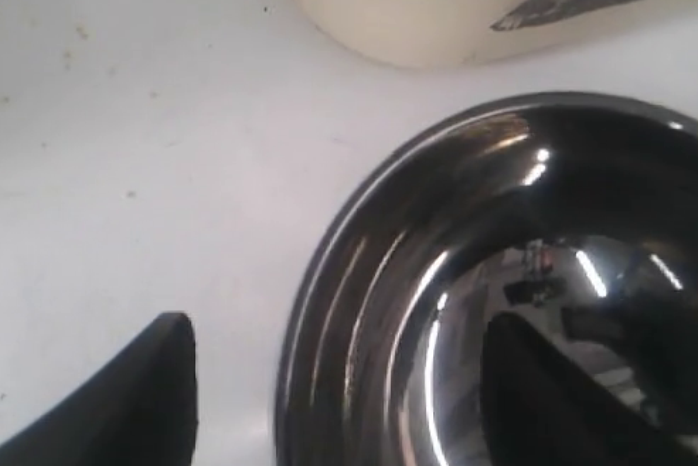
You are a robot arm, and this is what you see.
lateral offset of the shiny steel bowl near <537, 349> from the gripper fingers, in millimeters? 28 millimeters right
